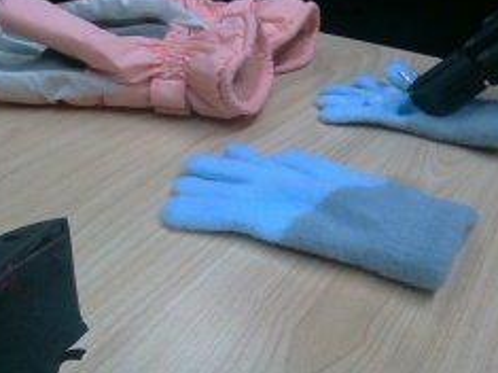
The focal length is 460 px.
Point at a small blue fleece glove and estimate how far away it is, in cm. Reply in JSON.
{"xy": [291, 200], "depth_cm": 20.3}
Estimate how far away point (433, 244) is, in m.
0.18
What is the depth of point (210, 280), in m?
0.18
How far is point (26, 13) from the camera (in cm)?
27.0
